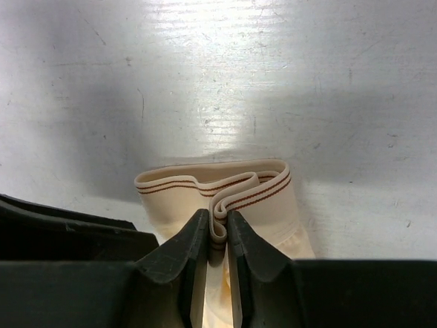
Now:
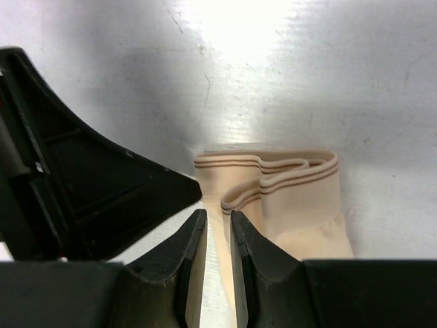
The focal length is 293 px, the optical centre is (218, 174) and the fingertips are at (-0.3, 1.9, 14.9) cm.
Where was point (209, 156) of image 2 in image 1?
[149, 180]
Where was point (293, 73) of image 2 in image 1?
[228, 79]
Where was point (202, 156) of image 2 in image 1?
[142, 180]
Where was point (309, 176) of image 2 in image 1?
[263, 192]
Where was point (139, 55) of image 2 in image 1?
[65, 71]
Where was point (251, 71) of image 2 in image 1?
[184, 80]
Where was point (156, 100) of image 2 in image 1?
[91, 119]
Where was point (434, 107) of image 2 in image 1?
[383, 105]
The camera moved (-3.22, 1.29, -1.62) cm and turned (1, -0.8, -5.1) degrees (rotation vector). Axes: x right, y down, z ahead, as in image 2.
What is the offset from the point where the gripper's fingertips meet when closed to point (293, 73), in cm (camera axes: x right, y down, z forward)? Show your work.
Same point in image 1: (228, 79)
Lens distortion: small
Corrected for the turn = (228, 79) rotated by (-1, 0.8, 5.1) degrees = (240, 86)
Shift in x = 240 - 293 = -53 px
Pixels from centre = 240 - 218 = 22 px
Depth = (focal length * move right - pixels from centre * move ahead) / shift = (293 * (-3.22) - 22 * (-1.62)) / (-53) = (-943.46 - (-35.64)) / (-53) = -907.82 / (-53) = 17.1 cm
Right of the camera = (x - centre x) * depth / focal length = (293 - 218) * 17.1 / 293 = 4.4 cm
Down from the camera = (y - centre y) * depth / focal length = (73 - 174) * 17.1 / 293 = -5.9 cm
From the fingertips = (right, down, depth) - fingertips = (4.4, -5.9, 17.1) - (-0.3, 1.9, 14.9) = (4.7, -7.8, 2.2) cm
Is that point where the fingertips would close? no
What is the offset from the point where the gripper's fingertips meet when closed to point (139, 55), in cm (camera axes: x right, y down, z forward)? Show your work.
Same point in image 1: (65, 71)
Lens distortion: small
Corrected for the turn = (65, 71) rotated by (-1, 0.8, 5.1) degrees = (80, 65)
Shift in x = 80 - 139 = -59 px
Pixels from centre = 80 - 218 = -138 px
Depth = (focal length * move right - pixels from centre * move ahead) / shift = (293 * (-3.22) - (-138) * (-1.62)) / (-59) = (-943.46 - 223.56) / (-59) = -1167.02 / (-59) = 19.8 cm
Right of the camera = (x - centre x) * depth / focal length = (139 - 218) * 19.8 / 293 = -5.3 cm
Down from the camera = (y - centre y) * depth / focal length = (55 - 174) * 19.8 / 293 = -8.0 cm
From the fingertips = (right, down, depth) - fingertips = (-5.3, -8.0, 19.8) - (-0.3, 1.9, 14.9) = (-5.0, -9.9, 4.9) cm
Is that point where the fingertips would close? no
